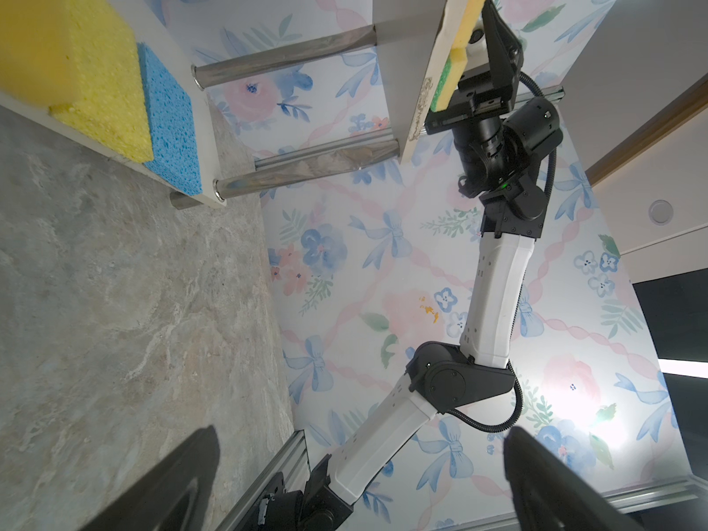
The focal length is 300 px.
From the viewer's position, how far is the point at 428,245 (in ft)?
2.824

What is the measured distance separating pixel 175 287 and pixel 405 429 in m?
0.367

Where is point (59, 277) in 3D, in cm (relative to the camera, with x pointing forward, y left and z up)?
(25.3, 24.6, -1.0)

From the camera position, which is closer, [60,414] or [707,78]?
[60,414]

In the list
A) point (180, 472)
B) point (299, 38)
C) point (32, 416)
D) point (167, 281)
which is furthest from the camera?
point (299, 38)

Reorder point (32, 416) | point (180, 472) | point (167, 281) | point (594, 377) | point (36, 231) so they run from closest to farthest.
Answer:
point (180, 472)
point (32, 416)
point (36, 231)
point (167, 281)
point (594, 377)

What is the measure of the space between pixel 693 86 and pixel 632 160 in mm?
419

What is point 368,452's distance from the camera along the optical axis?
0.429m

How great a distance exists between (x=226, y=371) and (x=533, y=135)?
0.551 m

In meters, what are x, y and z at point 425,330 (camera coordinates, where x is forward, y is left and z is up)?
(0.810, -0.198, -0.168)

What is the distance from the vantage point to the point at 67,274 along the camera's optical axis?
261mm

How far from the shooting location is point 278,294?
871 mm

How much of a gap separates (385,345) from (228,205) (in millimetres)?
510

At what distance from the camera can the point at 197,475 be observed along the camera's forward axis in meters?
0.081

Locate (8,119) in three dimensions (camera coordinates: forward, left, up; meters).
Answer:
(0.243, 0.272, 0.108)

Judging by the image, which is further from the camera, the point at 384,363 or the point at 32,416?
the point at 384,363

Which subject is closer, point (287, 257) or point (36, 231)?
point (36, 231)

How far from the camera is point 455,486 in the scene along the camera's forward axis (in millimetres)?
740

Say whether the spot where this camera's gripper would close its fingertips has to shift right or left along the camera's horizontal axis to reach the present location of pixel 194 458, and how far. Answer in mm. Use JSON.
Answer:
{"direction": "left", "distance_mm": 44}

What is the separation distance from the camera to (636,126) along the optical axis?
1.733 metres

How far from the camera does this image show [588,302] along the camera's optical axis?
2.548 feet

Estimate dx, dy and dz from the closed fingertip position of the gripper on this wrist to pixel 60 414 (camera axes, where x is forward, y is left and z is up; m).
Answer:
(0.137, 0.226, -0.054)

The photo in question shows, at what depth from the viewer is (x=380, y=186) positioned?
36.05 inches

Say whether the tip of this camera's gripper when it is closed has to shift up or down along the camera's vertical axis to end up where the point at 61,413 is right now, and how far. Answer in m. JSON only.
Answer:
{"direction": "down", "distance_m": 0.054}

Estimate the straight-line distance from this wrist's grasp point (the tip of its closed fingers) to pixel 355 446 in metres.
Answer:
0.398

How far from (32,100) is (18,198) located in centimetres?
9.2

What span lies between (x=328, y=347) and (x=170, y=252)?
1.686 feet
